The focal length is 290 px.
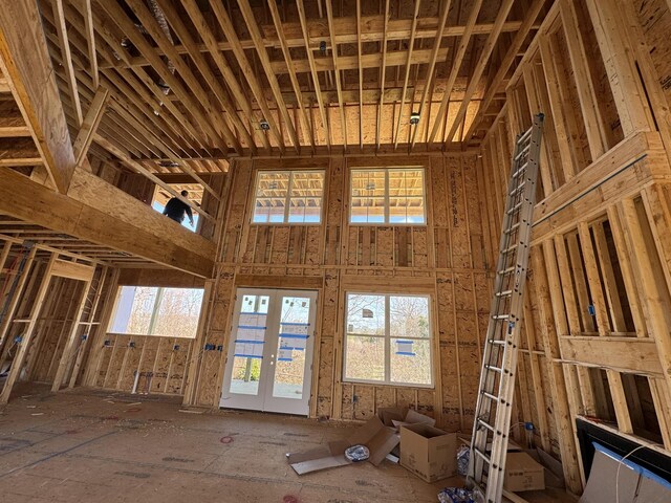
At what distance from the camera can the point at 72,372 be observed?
685 centimetres

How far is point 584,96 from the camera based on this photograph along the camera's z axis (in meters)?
3.22

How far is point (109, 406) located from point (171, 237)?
3.61 metres

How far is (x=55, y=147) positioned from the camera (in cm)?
276

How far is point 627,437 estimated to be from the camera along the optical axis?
8.46 ft

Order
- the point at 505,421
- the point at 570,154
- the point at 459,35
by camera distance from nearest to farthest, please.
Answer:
the point at 505,421, the point at 570,154, the point at 459,35

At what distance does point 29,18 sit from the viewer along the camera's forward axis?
6.06 ft

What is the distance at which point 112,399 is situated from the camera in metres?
6.04

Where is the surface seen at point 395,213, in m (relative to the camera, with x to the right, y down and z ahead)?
(1.40, -0.89, 6.64)

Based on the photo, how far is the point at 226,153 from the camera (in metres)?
7.39

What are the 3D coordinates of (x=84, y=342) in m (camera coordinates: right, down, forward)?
(-6.28, 2.27, 7.15)

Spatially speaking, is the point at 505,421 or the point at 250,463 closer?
the point at 505,421

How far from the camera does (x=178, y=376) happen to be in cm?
682

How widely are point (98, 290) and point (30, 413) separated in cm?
317

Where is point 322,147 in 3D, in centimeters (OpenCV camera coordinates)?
(-33, -261, 716)

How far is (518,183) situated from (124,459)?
6.48 meters

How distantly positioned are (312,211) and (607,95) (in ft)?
17.2

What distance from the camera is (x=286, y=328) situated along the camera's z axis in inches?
240

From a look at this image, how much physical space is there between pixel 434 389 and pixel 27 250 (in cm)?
888

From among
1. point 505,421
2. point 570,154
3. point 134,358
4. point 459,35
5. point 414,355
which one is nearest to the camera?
point 505,421

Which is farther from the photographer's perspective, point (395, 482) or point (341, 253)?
point (341, 253)

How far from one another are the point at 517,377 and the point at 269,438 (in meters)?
4.35

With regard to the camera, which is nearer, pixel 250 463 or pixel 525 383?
pixel 250 463
